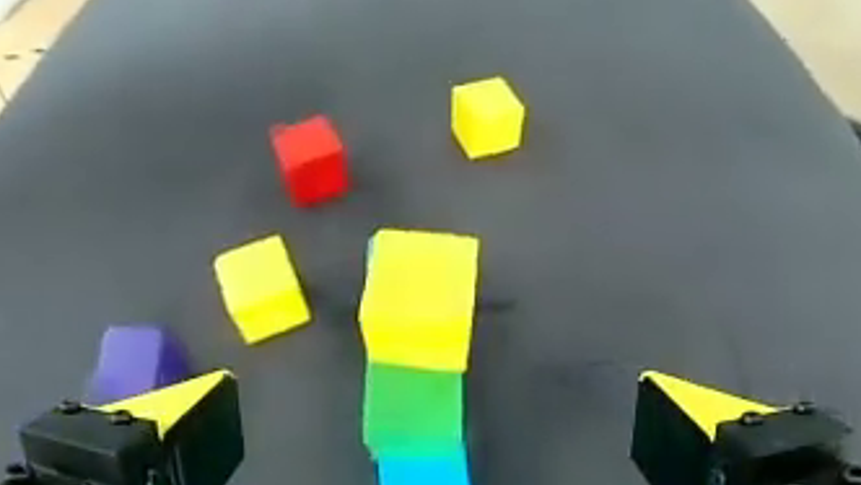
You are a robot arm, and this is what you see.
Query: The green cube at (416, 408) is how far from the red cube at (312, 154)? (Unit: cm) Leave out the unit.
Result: 15.2
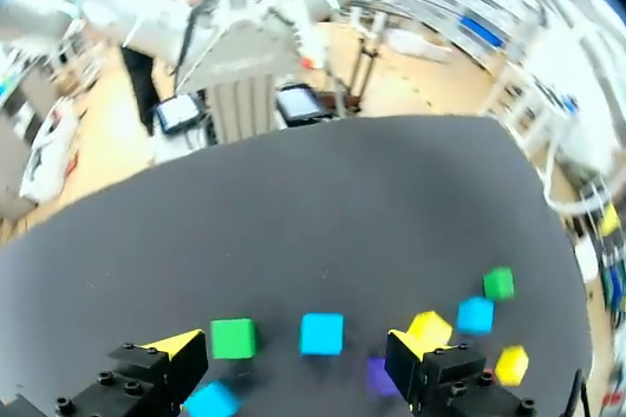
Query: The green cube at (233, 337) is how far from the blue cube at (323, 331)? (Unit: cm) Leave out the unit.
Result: 6.9
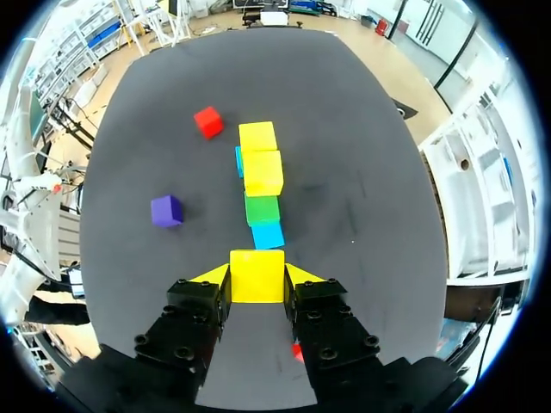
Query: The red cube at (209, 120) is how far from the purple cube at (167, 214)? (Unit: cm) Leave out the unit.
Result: 13.7
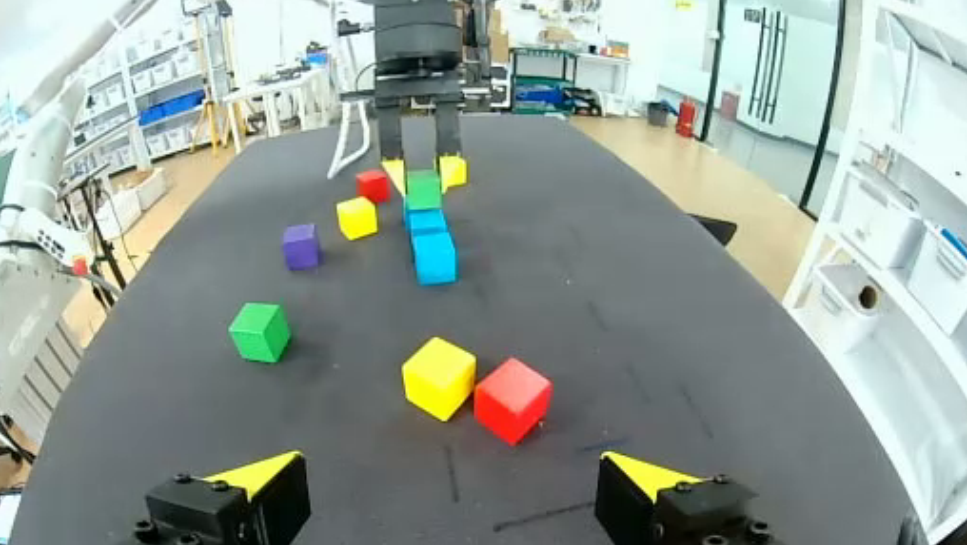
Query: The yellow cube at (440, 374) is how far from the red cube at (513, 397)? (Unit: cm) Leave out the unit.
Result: 4.1
